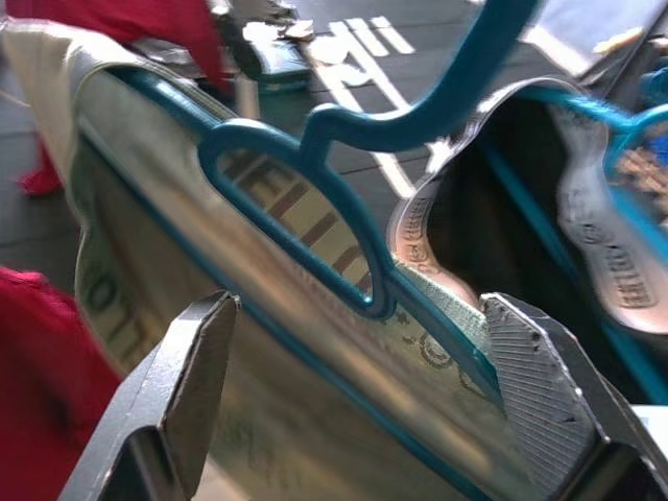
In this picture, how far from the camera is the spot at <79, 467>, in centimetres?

Somewhere near 6.1cm.

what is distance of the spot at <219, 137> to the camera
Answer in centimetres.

The depth is 10.9cm.

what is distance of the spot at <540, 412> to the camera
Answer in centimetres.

About 8.1cm.

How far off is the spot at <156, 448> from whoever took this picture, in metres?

Approximately 0.065m.

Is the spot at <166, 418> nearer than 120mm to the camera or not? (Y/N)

Y

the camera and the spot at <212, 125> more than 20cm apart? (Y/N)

N

